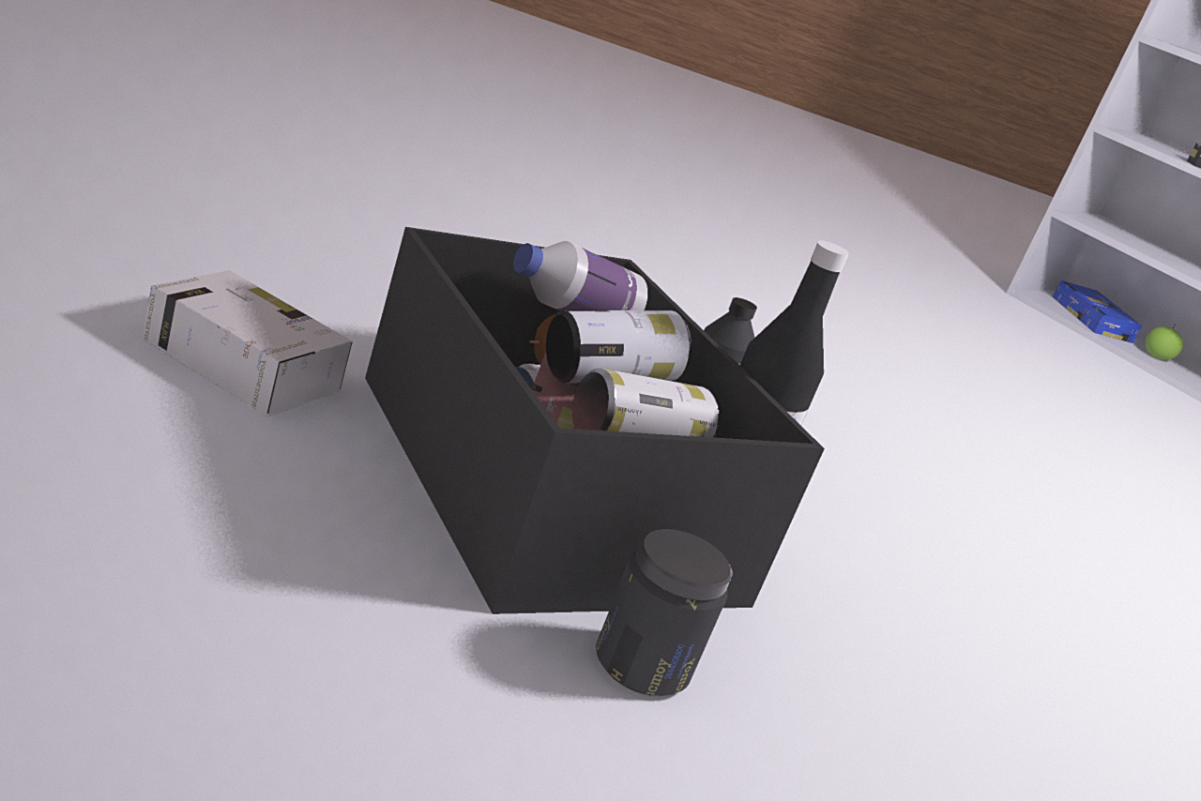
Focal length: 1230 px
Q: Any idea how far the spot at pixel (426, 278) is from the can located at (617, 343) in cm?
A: 19.2 centimetres
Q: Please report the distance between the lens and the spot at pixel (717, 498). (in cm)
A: 101.5 centimetres
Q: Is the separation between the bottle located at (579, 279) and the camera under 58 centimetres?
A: no
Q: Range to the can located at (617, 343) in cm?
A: 110.0 centimetres
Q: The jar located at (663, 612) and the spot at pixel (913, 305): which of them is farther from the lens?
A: the spot at pixel (913, 305)
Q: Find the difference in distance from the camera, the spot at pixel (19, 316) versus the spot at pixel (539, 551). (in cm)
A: 19.0 centimetres
